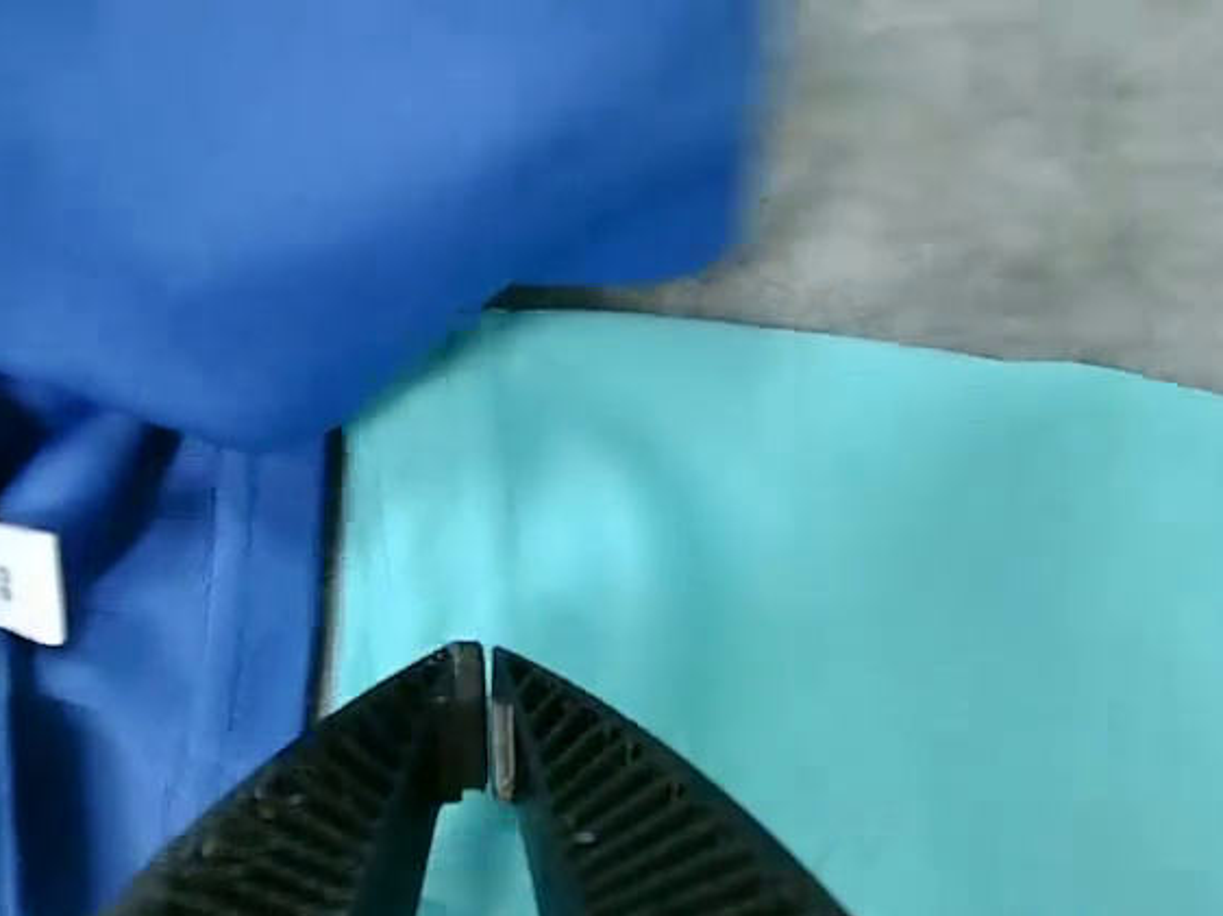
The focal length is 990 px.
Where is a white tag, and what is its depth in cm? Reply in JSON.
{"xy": [14, 579], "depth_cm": 12.2}
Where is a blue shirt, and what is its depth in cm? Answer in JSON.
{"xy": [292, 196], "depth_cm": 9.5}
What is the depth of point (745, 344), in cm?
14.5
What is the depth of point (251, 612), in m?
0.138
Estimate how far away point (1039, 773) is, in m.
0.142
